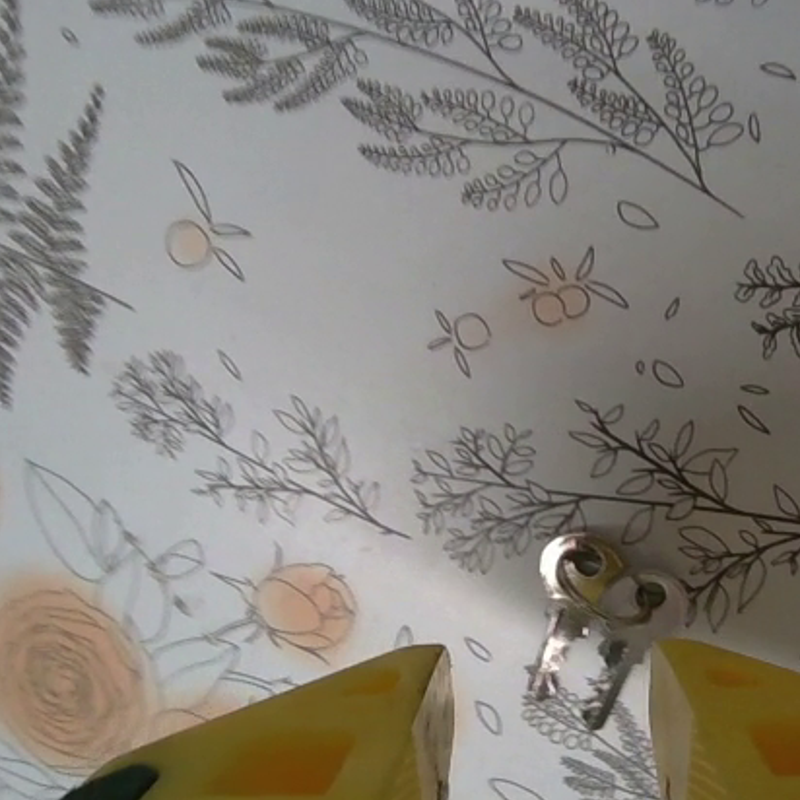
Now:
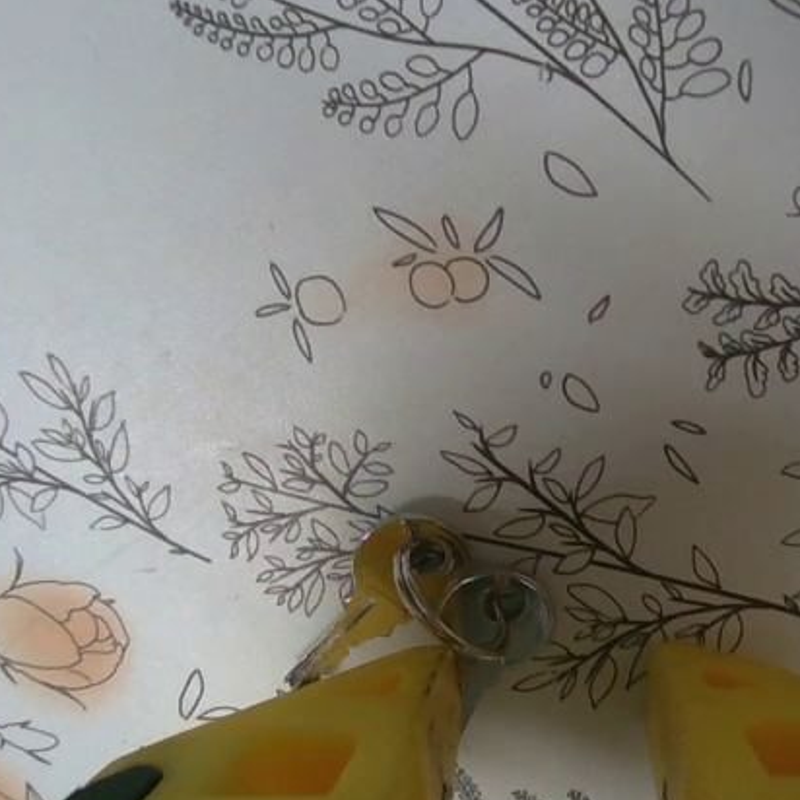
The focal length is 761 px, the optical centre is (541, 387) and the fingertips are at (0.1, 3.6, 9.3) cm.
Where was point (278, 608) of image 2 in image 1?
[461, 570]
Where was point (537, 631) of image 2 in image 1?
[659, 569]
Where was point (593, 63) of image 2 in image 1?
[642, 135]
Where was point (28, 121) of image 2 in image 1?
[273, 240]
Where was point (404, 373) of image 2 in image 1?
[536, 376]
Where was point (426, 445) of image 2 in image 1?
[557, 429]
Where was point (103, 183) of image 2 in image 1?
[322, 272]
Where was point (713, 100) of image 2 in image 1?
[733, 145]
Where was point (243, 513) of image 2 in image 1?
[430, 497]
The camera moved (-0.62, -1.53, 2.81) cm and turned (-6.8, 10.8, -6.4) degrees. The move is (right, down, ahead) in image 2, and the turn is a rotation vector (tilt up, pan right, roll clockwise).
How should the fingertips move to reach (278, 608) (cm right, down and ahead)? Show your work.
Match in image 1: (461, 570)
Lens distortion: small
Without the rotation = (461, 570) rotated by (6.8, -10.8, 6.4) degrees = (299, 464)
Shift in y = 464 - 608 = -144 px
Pixels from centre = 464 - 387 = 77 px
Depth = (focal length · move down - pixels from centre · move ahead) / shift = (761 · (-1.53) - 77 · 2.81) / (-144) = (-1164.33 - 216.37) / (-144) = -1380.7 / (-144) = 9.6 cm
Right of the camera = (x - centre x) · depth / focal length = (278 - 541) · 9.6 / 761 = -3.3 cm
Down from the camera = (y - centre y) · depth / focal length = (608 - 387) · 9.6 / 761 = 2.8 cm
From the fingertips = (right, down, depth) - fingertips = (-3.3, 2.8, 9.6) - (0.1, 3.6, 9.3) = (-3.4, -0.8, 0.3) cm
Would closing now pinch that exact spot? maybe
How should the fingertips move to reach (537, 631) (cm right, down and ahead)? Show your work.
Match in image 1: (659, 569)
Lens distortion: small
Without the rotation = (659, 569) rotated by (6.8, -10.8, 6.4) degrees = (498, 478)
Shift in y = 478 - 631 = -153 px
Pixels from centre = 478 - 387 = 91 px
Depth = (focal length · move down - pixels from centre · move ahead) / shift = (761 · (-1.53) - 91 · 2.81) / (-153) = (-1164.33 - 255.71) / (-153) = -1420.04 / (-153) = 9.3 cm
Right of the camera = (x - centre x) · depth / focal length = (537 - 541) · 9.3 / 761 = 0.0 cm
Down from the camera = (y - centre y) · depth / focal length = (631 - 387) · 9.3 / 761 = 3.0 cm
From the fingertips = (right, down, depth) - fingertips = (0.0, 3.0, 9.3) - (0.1, 3.6, 9.3) = (-0.1, -0.6, 0.0) cm
Would closing now pinch that exact spot? yes
